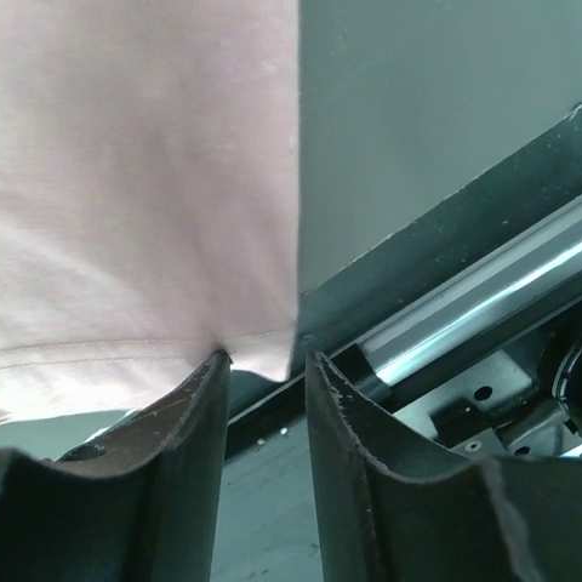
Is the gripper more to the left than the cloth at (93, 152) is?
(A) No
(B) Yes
A

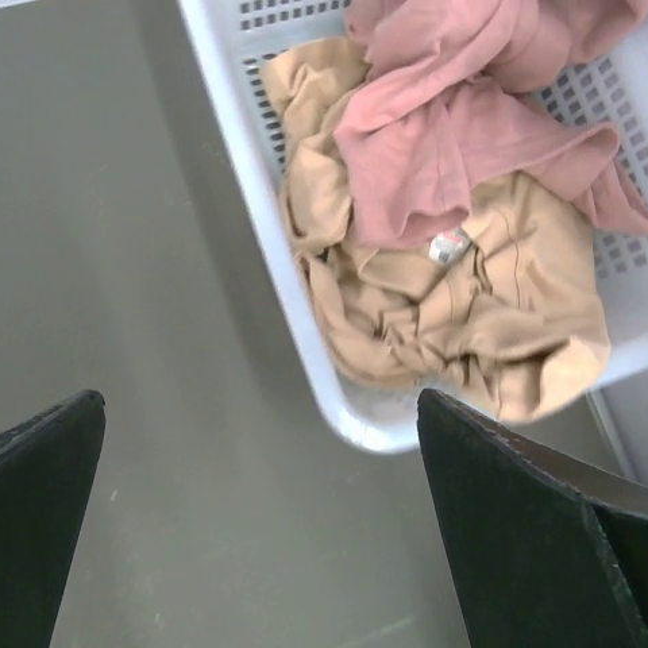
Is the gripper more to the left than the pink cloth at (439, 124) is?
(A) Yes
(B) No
A

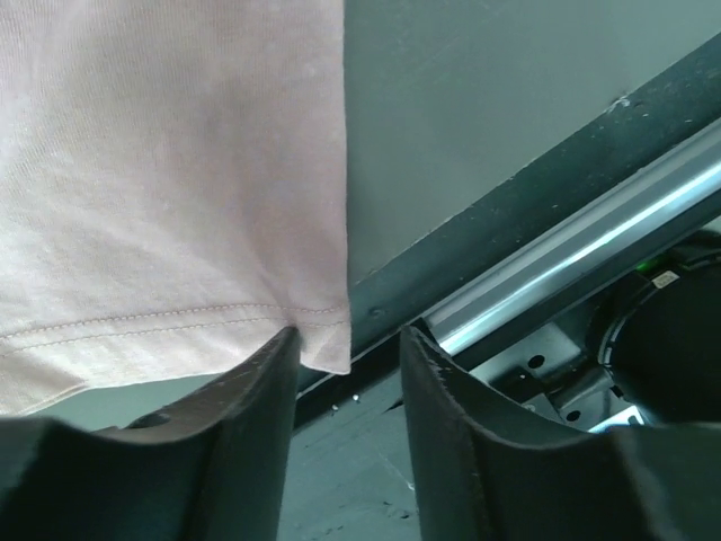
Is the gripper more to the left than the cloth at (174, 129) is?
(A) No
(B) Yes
A

